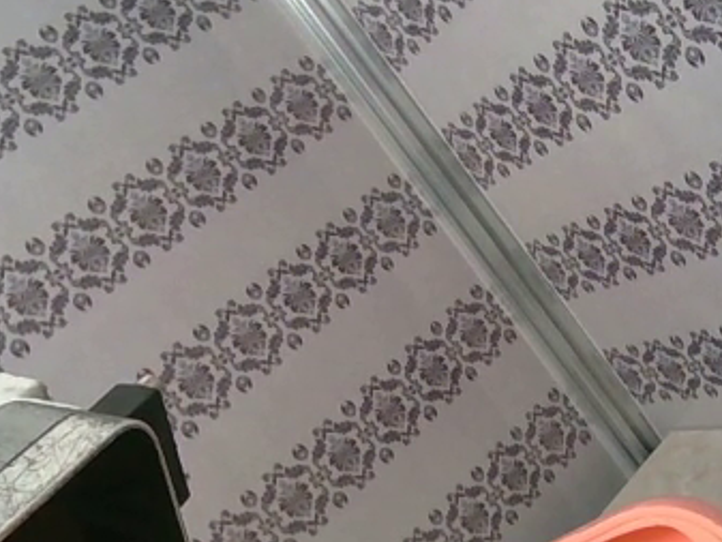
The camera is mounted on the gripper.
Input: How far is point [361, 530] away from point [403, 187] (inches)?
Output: Approx. 12.8 inches
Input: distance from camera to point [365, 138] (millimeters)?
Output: Approx. 819 millimeters
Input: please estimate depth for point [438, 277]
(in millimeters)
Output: Approx. 820 millimeters
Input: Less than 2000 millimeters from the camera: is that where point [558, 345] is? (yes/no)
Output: Yes
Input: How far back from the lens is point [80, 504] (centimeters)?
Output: Approx. 10.3 centimeters
